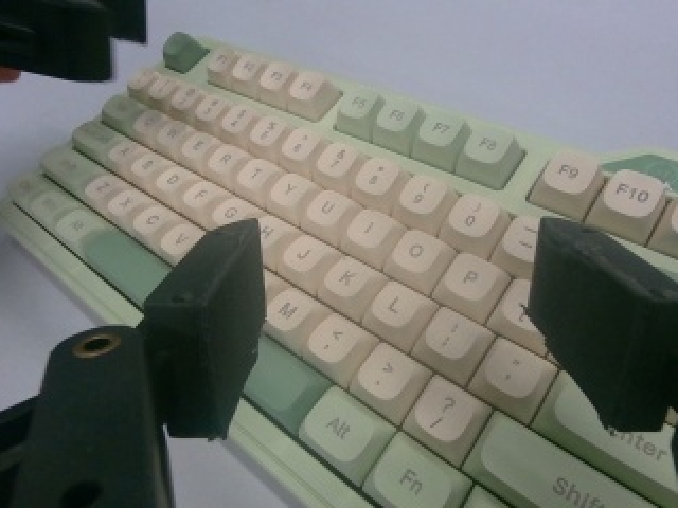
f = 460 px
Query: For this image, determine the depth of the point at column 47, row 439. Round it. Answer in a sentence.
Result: The point at column 47, row 439 has a depth from the camera of 5cm.
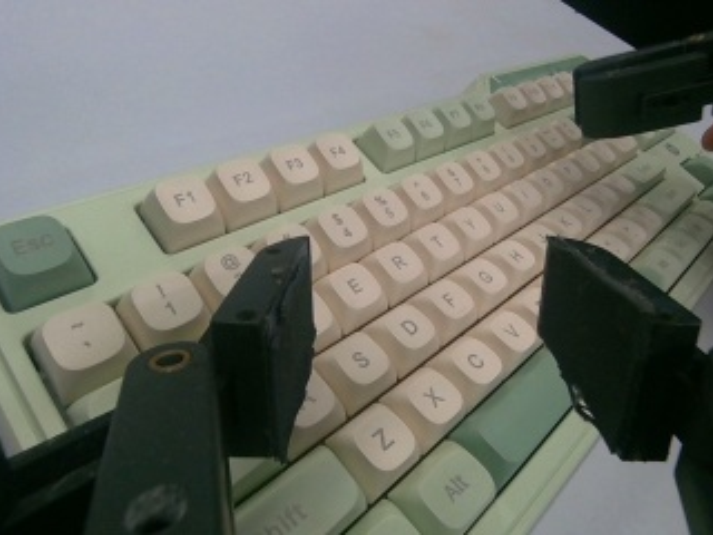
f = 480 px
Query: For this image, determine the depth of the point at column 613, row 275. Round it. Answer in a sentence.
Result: The point at column 613, row 275 has a depth from the camera of 7cm.
